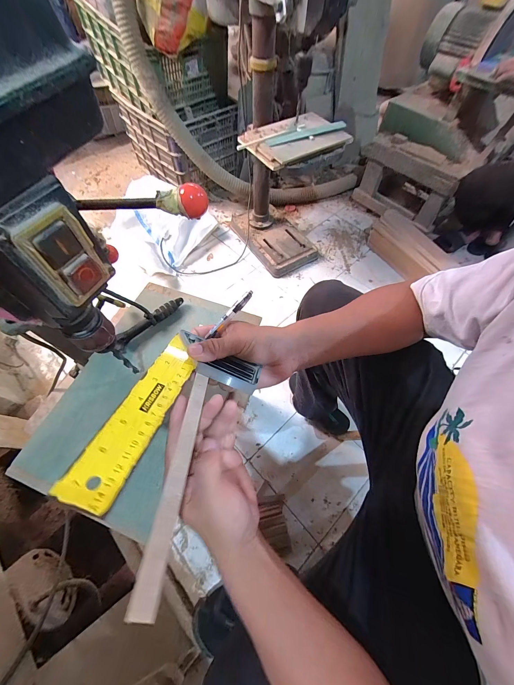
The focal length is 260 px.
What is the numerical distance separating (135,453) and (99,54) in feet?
6.42

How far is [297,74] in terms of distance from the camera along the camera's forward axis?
2.569 feet

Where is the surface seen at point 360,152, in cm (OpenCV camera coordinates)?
(56.9, -105.1, 144.1)

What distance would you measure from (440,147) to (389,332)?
4.007ft

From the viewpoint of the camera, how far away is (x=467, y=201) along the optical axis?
100.0cm

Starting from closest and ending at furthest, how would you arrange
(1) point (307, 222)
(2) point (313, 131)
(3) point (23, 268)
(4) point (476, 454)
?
1. (3) point (23, 268)
2. (4) point (476, 454)
3. (2) point (313, 131)
4. (1) point (307, 222)

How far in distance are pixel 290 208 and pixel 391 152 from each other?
0.50 m

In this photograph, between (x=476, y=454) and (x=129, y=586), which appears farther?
(x=129, y=586)

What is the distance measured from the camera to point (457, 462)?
252 millimetres

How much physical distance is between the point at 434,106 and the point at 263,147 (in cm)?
81.6

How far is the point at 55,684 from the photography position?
34.4 centimetres

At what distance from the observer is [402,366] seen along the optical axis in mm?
421

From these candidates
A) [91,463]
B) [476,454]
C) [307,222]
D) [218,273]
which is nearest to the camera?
[91,463]

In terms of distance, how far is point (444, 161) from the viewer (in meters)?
1.05

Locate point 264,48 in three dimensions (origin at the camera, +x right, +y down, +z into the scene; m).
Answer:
(0.025, -1.038, 0.922)

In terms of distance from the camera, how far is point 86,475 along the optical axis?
18.0 centimetres

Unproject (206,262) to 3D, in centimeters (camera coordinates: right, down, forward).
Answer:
(-24.1, -38.4, 125.6)

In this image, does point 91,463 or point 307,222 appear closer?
point 91,463

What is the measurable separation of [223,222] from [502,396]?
56.16 inches

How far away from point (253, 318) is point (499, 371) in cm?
34.3

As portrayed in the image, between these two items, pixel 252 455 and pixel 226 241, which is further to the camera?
pixel 226 241

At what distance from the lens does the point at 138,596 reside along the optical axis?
155mm

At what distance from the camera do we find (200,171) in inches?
53.71
